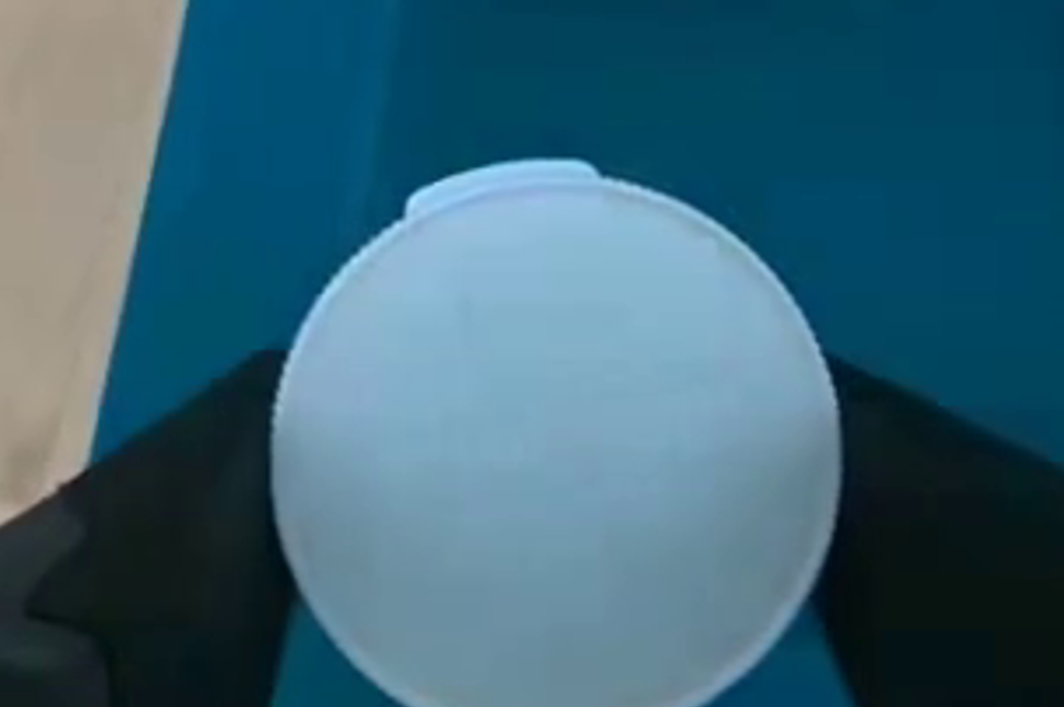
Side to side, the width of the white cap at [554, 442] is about 4 centimeters.
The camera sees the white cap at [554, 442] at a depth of 9 centimeters.
